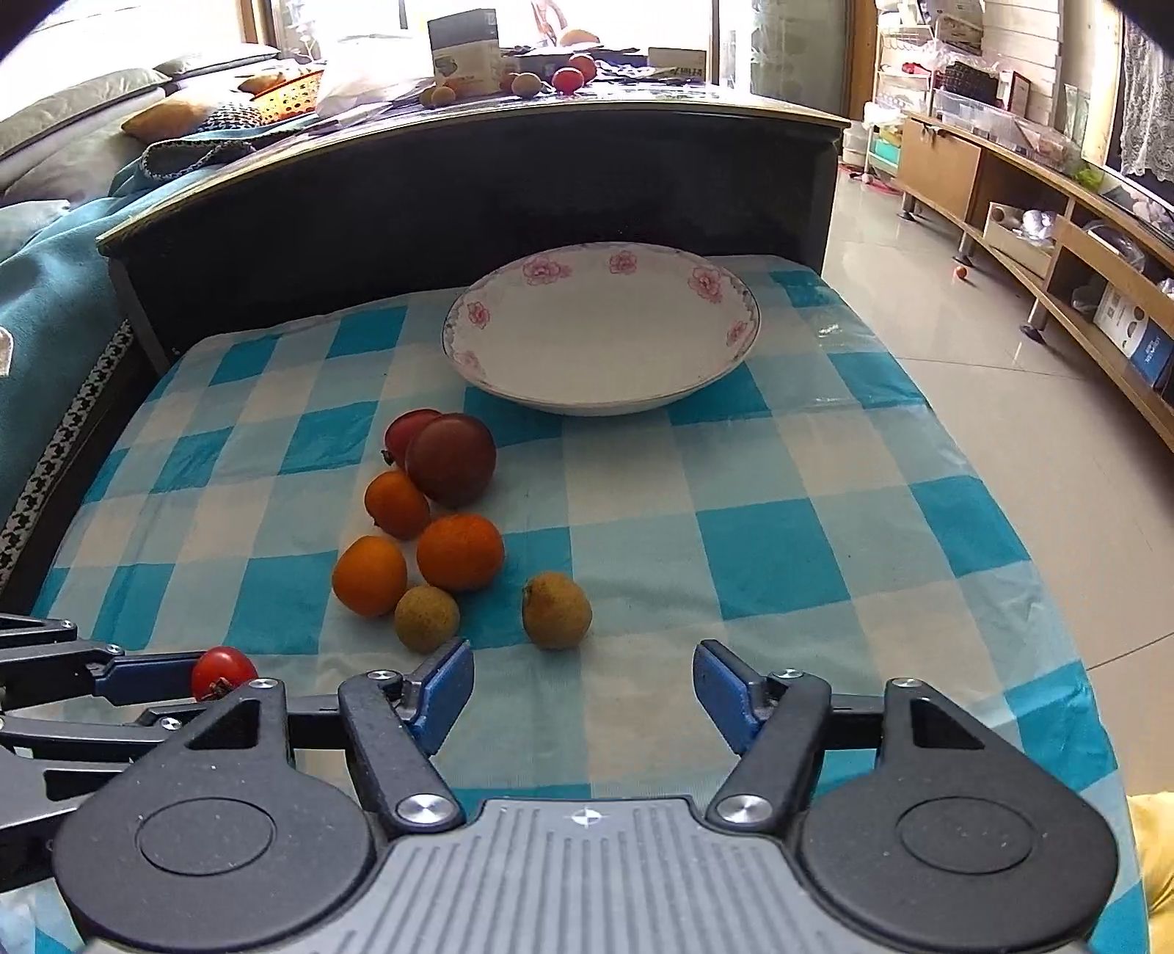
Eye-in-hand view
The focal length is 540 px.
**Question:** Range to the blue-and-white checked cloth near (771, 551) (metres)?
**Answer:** ~0.211 m

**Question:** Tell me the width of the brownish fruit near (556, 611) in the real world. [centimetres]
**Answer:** ~2.4 cm

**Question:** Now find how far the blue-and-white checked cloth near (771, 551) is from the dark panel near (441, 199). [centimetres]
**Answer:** ~31.5 cm

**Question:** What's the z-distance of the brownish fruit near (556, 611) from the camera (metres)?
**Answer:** ~0.180 m

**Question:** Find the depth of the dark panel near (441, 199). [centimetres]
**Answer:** ~32.3 cm

